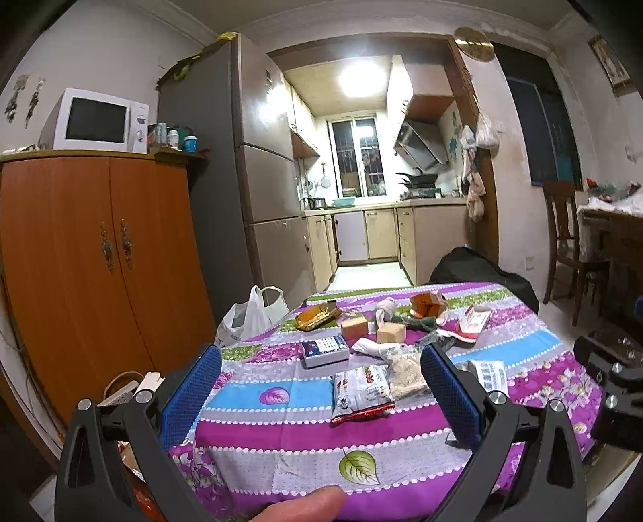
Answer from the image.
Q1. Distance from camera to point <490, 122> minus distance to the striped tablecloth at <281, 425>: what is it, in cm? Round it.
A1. approx. 83cm

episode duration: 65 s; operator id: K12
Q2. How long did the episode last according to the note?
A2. The episode lasted 65 s.

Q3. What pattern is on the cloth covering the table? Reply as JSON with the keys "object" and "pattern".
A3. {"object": "tablecloth", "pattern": "colourful stripes with leaves and flowers"}

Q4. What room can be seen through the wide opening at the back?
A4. A kitchen

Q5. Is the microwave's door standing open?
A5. No, the microwave's door is closed.

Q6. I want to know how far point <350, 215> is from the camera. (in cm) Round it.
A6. approx. 320cm

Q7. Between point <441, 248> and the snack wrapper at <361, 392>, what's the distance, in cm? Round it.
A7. approx. 169cm

